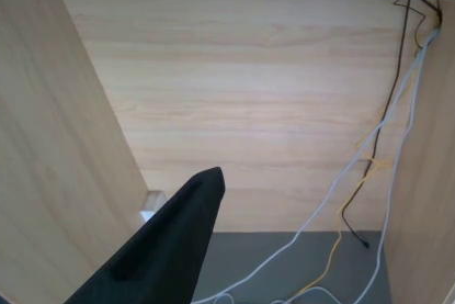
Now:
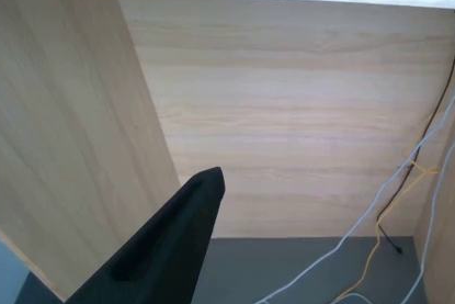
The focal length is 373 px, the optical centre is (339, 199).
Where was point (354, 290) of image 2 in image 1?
[318, 283]
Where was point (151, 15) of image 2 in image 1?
[96, 10]
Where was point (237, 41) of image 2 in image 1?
[183, 35]
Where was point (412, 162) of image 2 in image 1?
[371, 156]
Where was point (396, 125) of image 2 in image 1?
[350, 119]
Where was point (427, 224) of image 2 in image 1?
[390, 218]
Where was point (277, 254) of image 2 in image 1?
[244, 248]
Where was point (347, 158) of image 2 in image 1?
[305, 152]
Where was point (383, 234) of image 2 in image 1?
[348, 228]
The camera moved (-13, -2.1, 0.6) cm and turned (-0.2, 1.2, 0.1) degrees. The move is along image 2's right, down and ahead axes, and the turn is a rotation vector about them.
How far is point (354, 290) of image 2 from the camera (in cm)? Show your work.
Match in image 1: (318, 283)
Lens distortion: small
With the camera's turn undone = (318, 283) rotated by (0.2, -1.2, -0.1) degrees = (310, 282)
Disparity in x = 310 - 354 = -44 px
Pixels from centre = 310 - 339 = -29 px
Depth = (focal length * move right - pixels from centre * move ahead) / disparity = (373 * (-13) - (-29) * 0.6) / (-44) = (-4849 - (-17.4)) / (-44) = -4831.6 / (-44) = 109.8 cm
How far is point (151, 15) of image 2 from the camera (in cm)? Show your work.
Match in image 1: (96, 10)
Lens distortion: small
With the camera's turn undone = (96, 10) rotated by (0.2, -1.2, -0.1) degrees = (84, 6)
Disparity in x = 84 - 151 = -67 px
Pixels from centre = 84 - 339 = -255 px
Depth = (focal length * move right - pixels from centre * move ahead) / disparity = (373 * (-13) - (-255) * 0.6) / (-67) = (-4849 - (-153)) / (-67) = -4696 / (-67) = 70.1 cm
